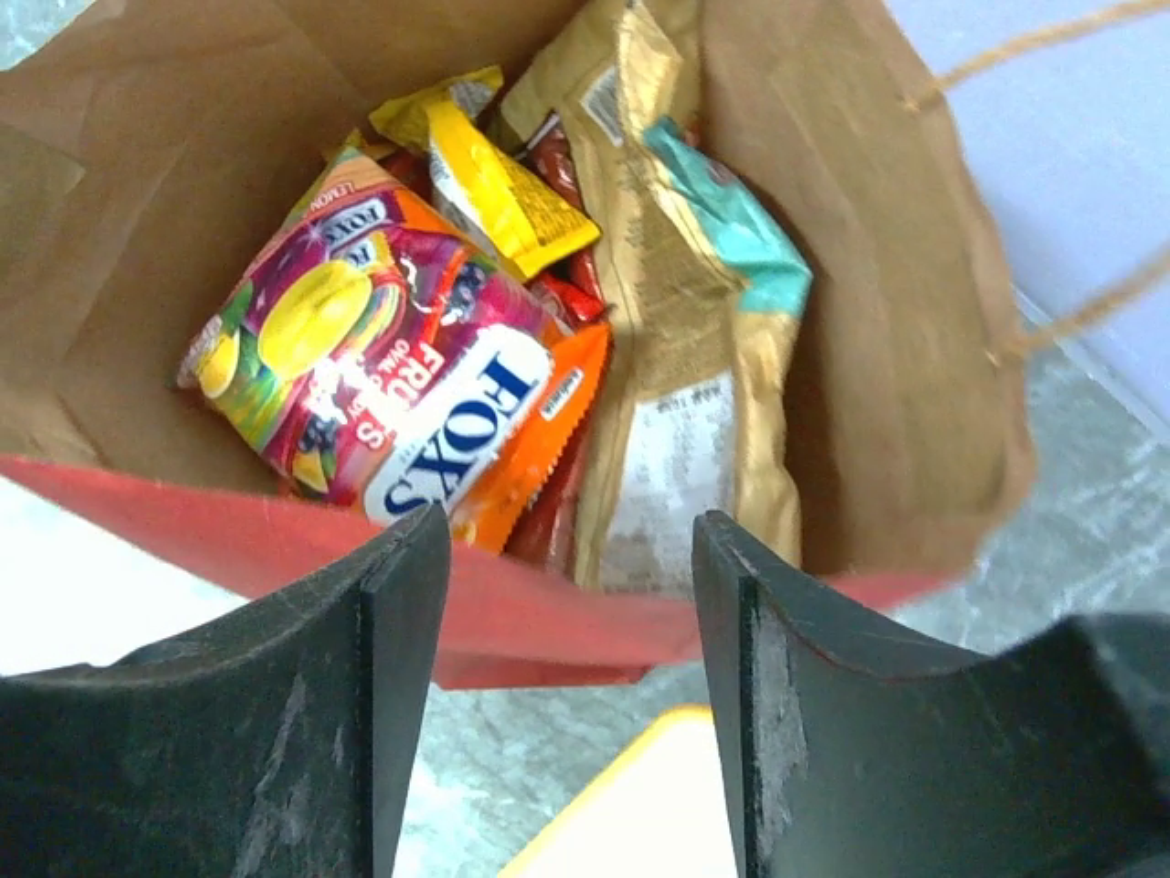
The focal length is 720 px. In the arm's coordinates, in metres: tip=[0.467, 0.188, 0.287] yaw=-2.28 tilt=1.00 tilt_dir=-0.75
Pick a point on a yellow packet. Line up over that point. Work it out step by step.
Yellow packet: at (501, 205)
Spot straight below the gripper: (565, 516)
Error right in the picture: about -0.028 m
Error up in the picture: about 0.129 m
Picture right, in the arm's axes = (cos(yaw), sin(yaw)) = (cos(-2.28), sin(-2.28)) = (-0.651, -0.759)
Picture up, in the arm's axes = (-sin(yaw), cos(yaw)) = (0.759, -0.651)
Move = error right * picture right + error up * picture up = -0.028 * (-0.651, -0.759) + 0.129 * (0.759, -0.651) = (0.116, -0.063) m
Target = tip + move = (0.467, 0.188) + (0.116, -0.063) = (0.583, 0.125) m
Length of the move = sqrt(0.116^2 + (-0.063)^2) = 0.132 m
Lined up already (within 0.02 m)? 0.132 >= 0.02, so no
